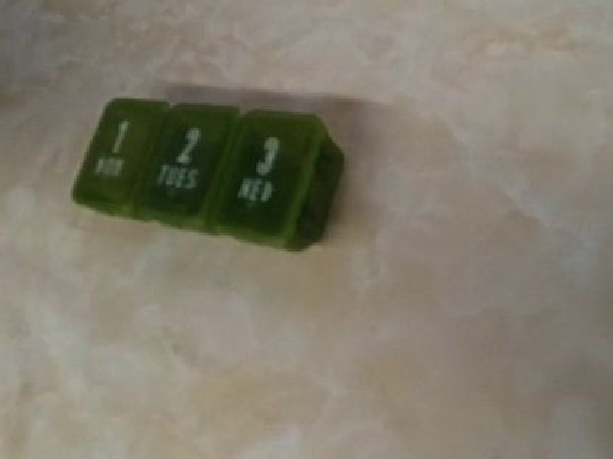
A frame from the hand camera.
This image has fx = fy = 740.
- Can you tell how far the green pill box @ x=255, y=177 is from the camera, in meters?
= 0.217
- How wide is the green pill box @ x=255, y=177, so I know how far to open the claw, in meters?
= 0.040
